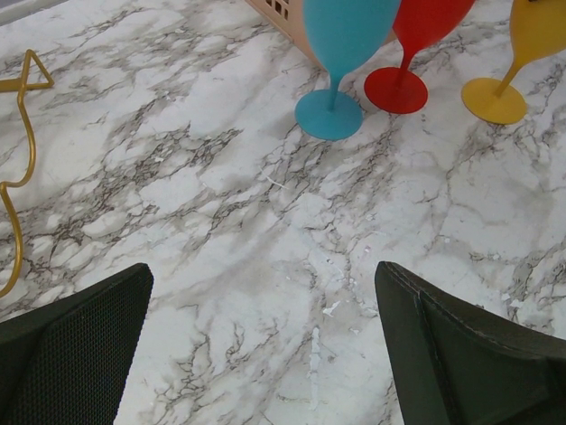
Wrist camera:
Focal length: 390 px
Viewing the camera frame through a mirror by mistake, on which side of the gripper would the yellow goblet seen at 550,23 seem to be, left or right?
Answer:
left
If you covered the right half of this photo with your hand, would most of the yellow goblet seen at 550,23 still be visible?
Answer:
no
